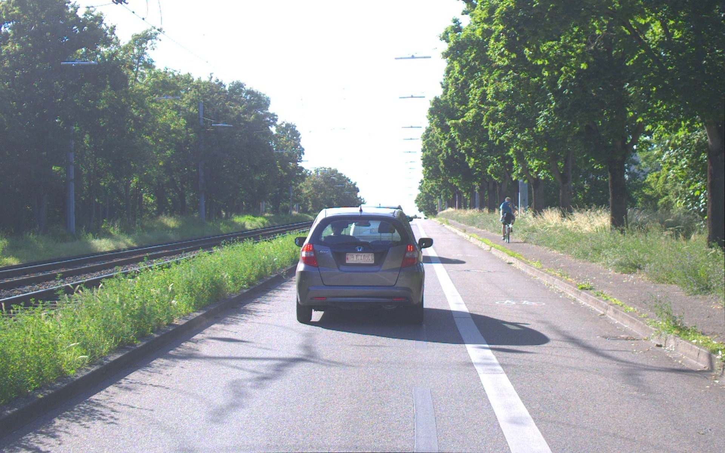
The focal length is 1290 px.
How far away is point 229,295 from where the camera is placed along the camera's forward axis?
18.8 metres

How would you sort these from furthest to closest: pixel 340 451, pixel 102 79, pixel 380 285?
1. pixel 102 79
2. pixel 380 285
3. pixel 340 451

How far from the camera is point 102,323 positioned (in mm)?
12550

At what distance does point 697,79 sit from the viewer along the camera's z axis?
23661 mm

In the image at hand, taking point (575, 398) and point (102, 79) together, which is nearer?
point (575, 398)

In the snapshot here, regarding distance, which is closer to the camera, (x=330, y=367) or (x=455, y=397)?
(x=455, y=397)

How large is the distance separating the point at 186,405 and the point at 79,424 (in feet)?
3.49

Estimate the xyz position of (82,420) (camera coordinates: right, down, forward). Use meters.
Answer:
(-1.97, 1.40, 9.20)

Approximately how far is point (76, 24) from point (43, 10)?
187 centimetres

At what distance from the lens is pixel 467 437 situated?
879 centimetres

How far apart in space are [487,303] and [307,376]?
30.6 feet

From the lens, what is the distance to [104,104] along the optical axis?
65.9m

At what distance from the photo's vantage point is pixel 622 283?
23355mm

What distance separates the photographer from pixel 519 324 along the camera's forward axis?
17.1 meters

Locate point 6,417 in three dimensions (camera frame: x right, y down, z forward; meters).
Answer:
(-2.35, 1.29, 8.59)

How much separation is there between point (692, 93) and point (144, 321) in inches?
556

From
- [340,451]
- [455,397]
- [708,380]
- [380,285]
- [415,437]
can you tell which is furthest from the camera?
[380,285]

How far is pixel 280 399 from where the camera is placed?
10.3 meters

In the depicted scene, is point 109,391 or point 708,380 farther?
point 708,380

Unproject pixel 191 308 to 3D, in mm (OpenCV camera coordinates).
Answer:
(-2081, 1071, 15994)

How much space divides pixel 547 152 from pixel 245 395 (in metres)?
39.9

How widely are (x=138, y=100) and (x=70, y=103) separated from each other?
6.13 m

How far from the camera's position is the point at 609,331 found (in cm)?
1650
